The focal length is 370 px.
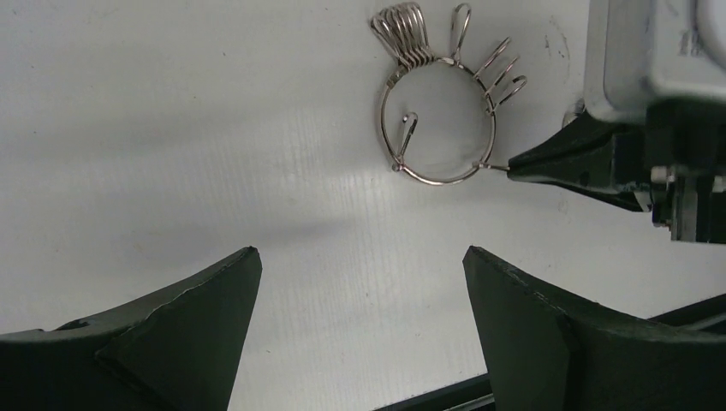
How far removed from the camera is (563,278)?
286mm

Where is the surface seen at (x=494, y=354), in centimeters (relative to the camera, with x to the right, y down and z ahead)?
(4.0, 4.6, 11.6)

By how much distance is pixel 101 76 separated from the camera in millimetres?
185

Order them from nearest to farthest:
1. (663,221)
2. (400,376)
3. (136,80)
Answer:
(663,221) < (136,80) < (400,376)

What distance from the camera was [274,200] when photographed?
8.49 inches

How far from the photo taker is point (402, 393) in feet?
0.83

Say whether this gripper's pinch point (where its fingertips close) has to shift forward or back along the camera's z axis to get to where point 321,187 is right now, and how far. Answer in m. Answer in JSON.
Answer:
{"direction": "forward", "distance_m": 0.074}

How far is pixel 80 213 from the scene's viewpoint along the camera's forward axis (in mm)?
188

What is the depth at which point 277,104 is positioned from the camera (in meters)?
0.21

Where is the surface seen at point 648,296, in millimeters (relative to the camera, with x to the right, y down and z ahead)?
(243, 75, 317)

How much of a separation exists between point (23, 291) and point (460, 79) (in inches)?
10.72

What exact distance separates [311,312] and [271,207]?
0.07 metres

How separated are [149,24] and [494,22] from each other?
208 mm

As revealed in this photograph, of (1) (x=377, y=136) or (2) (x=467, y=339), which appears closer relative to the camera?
(1) (x=377, y=136)

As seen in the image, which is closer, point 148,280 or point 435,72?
point 148,280

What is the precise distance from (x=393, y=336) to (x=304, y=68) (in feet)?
0.58

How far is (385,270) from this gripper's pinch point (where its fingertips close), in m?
0.09

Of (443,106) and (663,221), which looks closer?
(663,221)

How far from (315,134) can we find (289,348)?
0.13m

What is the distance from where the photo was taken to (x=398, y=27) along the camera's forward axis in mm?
226

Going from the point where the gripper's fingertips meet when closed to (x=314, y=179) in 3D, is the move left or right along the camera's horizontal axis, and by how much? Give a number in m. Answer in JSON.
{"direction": "left", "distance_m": 0.030}

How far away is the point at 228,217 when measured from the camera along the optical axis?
8.23 inches

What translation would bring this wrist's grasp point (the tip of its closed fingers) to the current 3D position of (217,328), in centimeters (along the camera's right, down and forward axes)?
(-4.2, 1.6, -4.3)

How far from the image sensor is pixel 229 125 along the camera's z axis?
20.4 cm

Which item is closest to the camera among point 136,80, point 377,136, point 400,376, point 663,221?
point 663,221

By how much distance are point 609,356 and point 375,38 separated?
8.29 inches

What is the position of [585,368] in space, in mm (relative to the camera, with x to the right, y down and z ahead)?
(41, 30, 68)
